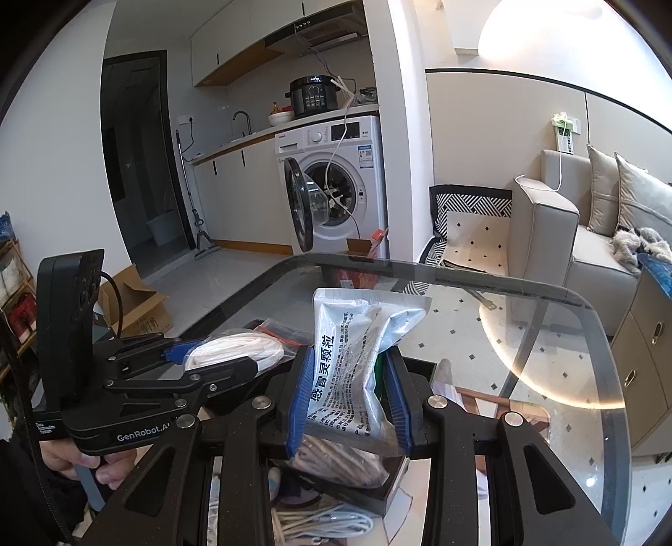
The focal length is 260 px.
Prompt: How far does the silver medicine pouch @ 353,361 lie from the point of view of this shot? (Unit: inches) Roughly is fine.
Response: 4 inches, roughly.

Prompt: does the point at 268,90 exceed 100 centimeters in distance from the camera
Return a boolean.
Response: true

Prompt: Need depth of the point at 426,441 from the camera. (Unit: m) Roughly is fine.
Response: It's about 0.06 meters away.

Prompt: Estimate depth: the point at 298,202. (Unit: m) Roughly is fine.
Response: 1.34 meters, roughly.

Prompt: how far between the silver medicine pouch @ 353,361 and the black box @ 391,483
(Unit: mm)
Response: I'd say 85 millimeters.

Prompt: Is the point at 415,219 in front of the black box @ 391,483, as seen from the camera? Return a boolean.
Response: false

